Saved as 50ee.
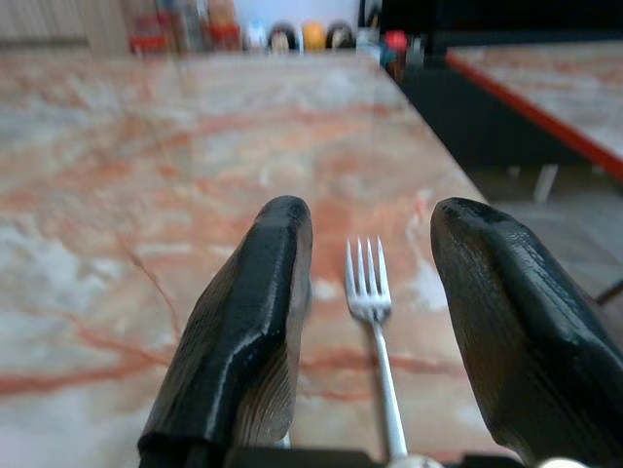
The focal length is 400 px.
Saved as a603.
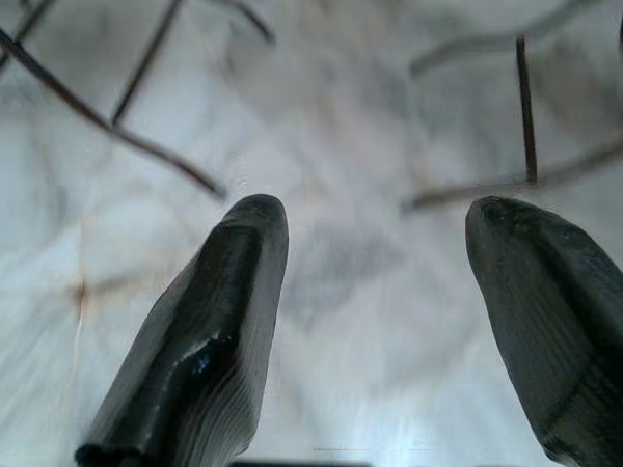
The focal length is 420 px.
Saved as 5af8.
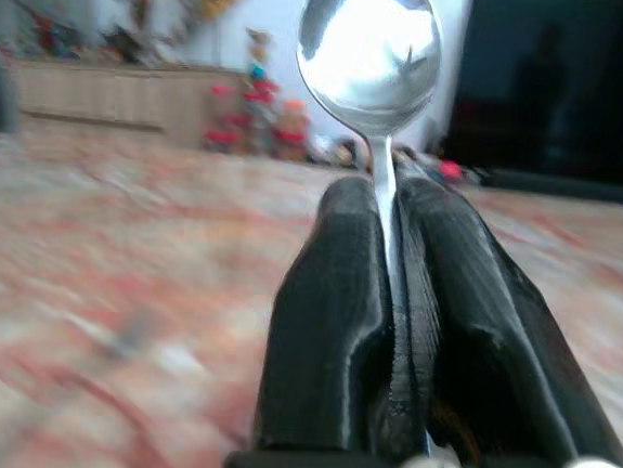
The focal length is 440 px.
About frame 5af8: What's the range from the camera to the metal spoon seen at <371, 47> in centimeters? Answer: 11.1
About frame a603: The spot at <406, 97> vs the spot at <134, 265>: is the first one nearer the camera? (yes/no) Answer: no
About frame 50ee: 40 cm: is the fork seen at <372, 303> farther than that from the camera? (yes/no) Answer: no
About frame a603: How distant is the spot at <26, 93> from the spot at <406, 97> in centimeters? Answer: 86.2
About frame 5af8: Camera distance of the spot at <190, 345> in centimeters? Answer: 33.6
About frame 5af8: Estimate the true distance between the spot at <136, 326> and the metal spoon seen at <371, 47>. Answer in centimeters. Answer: 30.9
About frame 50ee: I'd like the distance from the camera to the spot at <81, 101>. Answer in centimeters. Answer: 54.4
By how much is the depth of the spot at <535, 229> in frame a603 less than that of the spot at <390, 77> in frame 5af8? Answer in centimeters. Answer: 3.9
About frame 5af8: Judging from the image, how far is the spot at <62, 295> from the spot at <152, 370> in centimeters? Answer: 13.7
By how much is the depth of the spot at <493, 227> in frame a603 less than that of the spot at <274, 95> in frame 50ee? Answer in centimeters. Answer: 46.6
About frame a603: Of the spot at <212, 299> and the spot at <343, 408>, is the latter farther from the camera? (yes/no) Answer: yes
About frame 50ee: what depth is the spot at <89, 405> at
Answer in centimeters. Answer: 16.8
